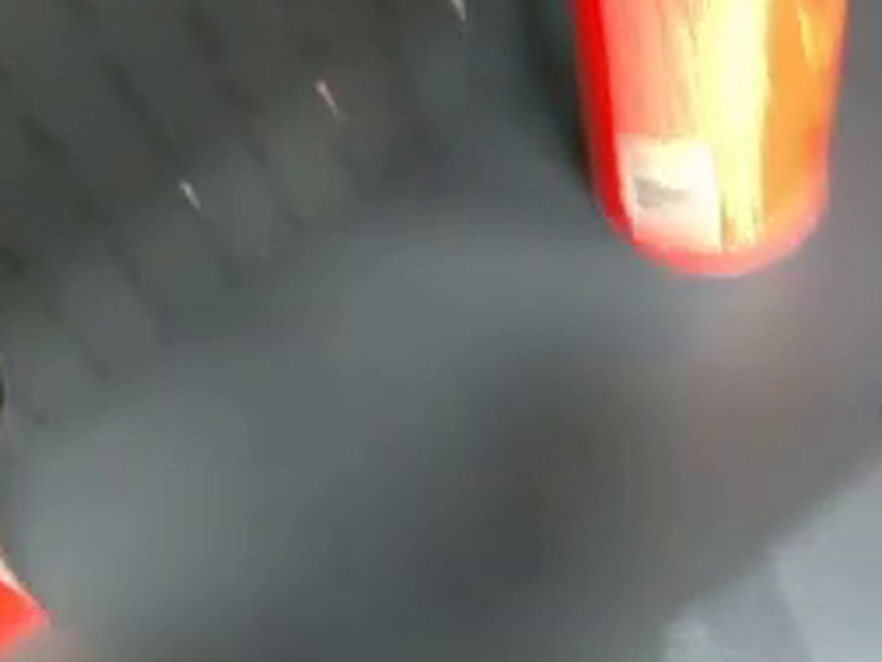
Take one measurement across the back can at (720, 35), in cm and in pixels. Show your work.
True size ~ 6.4 cm
Edge pixels: (579, 35), (845, 35)
Size in the image = 845 - 579 = 266 px
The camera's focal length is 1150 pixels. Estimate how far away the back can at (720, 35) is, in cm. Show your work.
Depth = focal length * true size / size in the image = 1150 * 6.4 / 266 = 27.7 cm
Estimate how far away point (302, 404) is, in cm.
33.9
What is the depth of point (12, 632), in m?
0.324
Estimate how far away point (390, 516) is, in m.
0.315
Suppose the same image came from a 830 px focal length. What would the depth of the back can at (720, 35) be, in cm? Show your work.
Depth = focal length * true size / size in the image = 830 * 6.4 / 266 = 20.0 cm
